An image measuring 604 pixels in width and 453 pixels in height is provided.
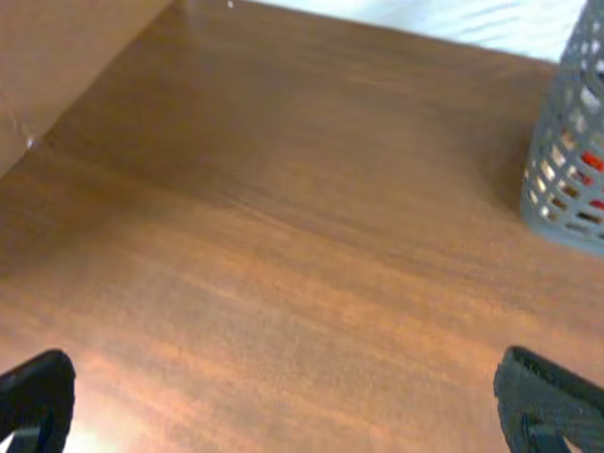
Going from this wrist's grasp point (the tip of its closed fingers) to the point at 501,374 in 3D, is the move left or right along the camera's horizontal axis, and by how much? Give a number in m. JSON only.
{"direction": "right", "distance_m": 0.041}

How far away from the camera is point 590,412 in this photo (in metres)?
0.06

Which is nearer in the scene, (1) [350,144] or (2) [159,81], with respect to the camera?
(1) [350,144]

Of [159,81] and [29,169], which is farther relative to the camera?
[159,81]

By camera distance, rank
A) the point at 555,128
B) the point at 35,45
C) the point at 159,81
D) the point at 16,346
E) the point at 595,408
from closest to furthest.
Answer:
1. the point at 595,408
2. the point at 555,128
3. the point at 16,346
4. the point at 35,45
5. the point at 159,81

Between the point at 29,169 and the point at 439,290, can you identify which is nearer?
the point at 439,290

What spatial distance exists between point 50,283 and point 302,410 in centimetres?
31.3

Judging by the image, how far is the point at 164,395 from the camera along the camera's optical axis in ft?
1.28

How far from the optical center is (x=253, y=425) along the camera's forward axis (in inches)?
14.79

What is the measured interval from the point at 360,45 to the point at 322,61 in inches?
2.77

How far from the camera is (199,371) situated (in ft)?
1.32

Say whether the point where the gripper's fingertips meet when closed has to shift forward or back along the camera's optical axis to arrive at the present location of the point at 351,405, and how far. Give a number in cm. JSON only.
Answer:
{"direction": "forward", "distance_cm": 28.7}

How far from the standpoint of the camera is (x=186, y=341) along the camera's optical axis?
41.8 cm

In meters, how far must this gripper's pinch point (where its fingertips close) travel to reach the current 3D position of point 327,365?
0.33

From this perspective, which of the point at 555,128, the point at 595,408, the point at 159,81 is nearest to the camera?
the point at 595,408

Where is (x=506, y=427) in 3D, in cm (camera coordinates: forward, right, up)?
(8.6, 4.3, -4.2)

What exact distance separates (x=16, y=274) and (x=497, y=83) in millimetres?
685

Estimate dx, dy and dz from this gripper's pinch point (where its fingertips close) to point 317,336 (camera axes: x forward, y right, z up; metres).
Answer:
(0.321, 0.017, -0.078)

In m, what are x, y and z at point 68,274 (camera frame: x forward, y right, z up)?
(0.461, -0.266, -0.055)

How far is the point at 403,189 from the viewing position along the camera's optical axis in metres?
0.51

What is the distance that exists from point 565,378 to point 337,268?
0.39 metres

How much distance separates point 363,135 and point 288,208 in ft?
0.50

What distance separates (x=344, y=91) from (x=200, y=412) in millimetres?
462

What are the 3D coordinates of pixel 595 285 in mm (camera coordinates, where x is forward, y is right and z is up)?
(434, 314, -62)

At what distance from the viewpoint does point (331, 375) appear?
397mm

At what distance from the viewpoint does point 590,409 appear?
63 mm

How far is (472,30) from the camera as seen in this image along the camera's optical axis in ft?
2.08
